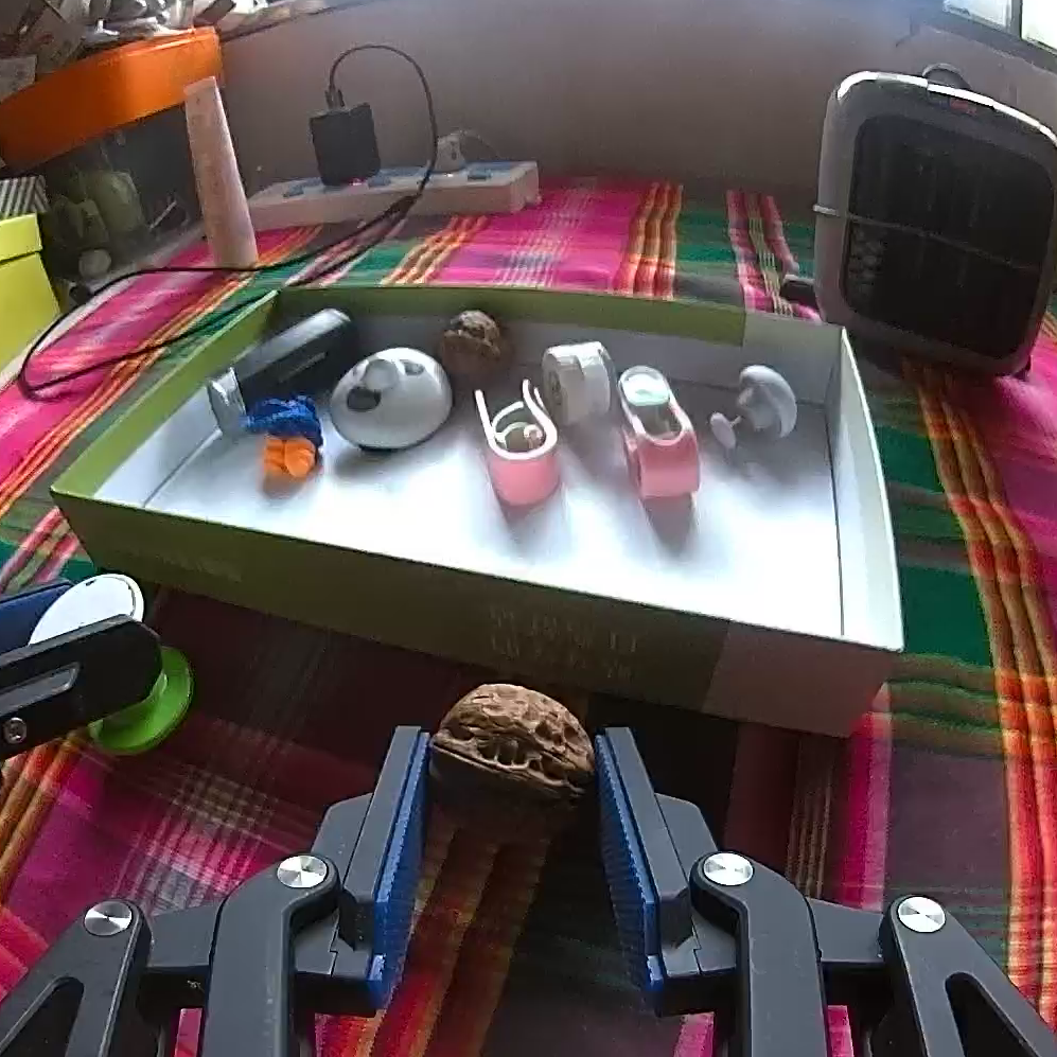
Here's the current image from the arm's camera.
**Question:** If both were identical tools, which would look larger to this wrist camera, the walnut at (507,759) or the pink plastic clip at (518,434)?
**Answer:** the walnut

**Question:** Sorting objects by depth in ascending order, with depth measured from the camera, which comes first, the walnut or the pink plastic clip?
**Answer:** the walnut

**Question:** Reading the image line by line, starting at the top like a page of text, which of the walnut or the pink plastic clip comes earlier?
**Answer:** the pink plastic clip

